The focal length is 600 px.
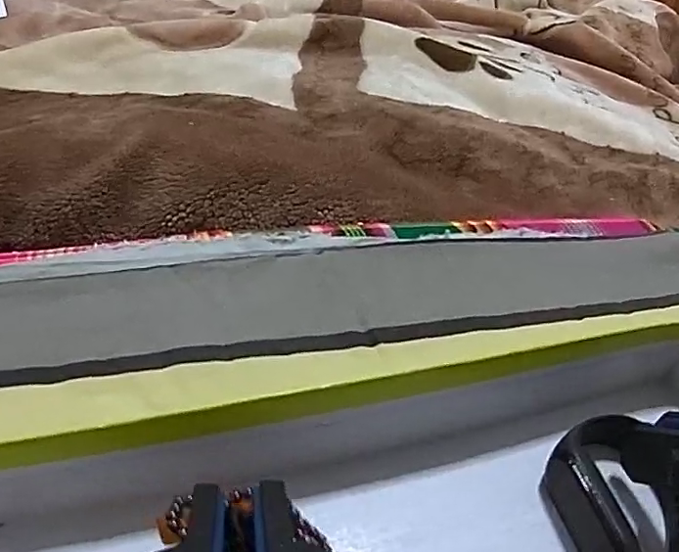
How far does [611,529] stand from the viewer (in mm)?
150

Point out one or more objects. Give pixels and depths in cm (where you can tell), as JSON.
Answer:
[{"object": "dark beaded bracelet", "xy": [177, 516]}, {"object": "black wristband", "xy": [571, 496], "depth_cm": 16.5}, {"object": "brown blanket", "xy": [146, 134], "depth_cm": 41.9}]

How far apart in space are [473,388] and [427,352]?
0.044 m

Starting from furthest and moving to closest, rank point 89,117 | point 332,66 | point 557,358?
point 332,66 > point 89,117 > point 557,358

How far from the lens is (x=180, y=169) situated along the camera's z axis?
1.305 feet

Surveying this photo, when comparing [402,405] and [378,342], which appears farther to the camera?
[378,342]

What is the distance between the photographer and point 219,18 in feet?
2.229

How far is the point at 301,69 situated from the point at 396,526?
0.547 meters

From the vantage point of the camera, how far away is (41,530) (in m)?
0.134

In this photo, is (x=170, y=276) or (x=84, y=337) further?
(x=170, y=276)

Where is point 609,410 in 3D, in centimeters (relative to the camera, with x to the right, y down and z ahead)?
(10.4, 4.7, 20.8)

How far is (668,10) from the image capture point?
3.608 ft

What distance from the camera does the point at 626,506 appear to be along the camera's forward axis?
0.582 feet

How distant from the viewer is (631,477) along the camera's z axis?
0.177 metres

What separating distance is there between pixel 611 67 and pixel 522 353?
34.63 inches

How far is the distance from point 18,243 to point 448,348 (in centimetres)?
30.7

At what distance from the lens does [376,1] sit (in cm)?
84.6

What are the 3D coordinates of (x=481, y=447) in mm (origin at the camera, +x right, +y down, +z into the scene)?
(47, 54, 185)
